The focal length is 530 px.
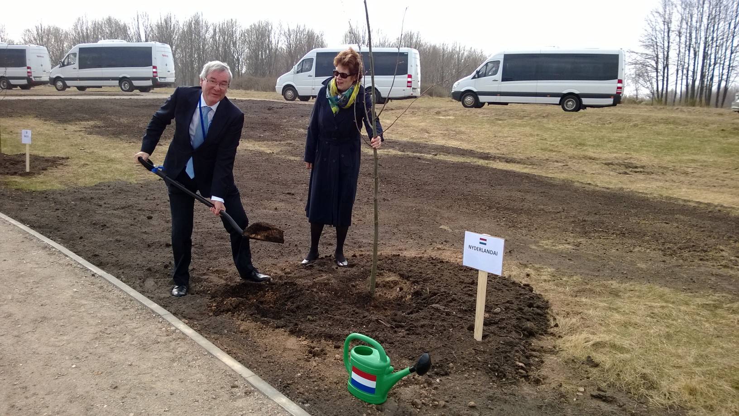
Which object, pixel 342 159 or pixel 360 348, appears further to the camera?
pixel 342 159

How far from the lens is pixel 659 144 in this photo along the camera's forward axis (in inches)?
591

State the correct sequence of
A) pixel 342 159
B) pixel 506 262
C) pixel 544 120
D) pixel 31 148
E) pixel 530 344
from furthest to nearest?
1. pixel 544 120
2. pixel 31 148
3. pixel 506 262
4. pixel 342 159
5. pixel 530 344

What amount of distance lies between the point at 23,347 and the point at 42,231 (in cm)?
341

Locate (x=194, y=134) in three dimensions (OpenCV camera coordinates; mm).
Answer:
(-1437, -599, 4340)

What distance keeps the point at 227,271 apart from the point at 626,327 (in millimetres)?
3567

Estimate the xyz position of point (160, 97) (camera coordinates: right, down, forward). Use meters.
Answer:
(-10.10, -5.36, 25.69)

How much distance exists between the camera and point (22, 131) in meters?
9.44

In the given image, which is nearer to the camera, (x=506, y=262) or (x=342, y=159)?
(x=342, y=159)

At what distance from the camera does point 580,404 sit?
3145 mm

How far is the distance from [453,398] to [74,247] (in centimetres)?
468

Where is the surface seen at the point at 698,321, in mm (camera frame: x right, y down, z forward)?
(2679, 920, 4316)

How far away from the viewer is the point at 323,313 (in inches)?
165

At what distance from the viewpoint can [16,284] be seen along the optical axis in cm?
461

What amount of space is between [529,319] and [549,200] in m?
5.29

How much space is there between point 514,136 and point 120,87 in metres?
22.7

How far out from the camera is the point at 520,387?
10.9ft

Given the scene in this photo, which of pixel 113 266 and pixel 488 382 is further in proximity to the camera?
pixel 113 266

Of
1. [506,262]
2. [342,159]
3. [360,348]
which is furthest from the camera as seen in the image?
[506,262]

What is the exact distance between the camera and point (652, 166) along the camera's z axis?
12.8 meters

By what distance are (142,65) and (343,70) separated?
27735mm

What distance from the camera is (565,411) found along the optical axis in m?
3.07

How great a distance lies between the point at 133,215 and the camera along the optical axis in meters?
7.34
